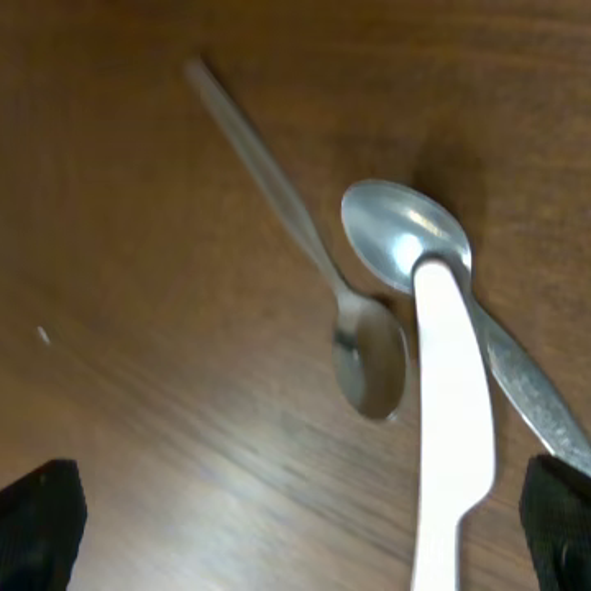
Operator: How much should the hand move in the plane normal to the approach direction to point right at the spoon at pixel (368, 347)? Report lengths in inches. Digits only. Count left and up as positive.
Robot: (-0.8, -0.8)
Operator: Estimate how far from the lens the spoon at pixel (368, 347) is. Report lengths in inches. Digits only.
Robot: 7.0
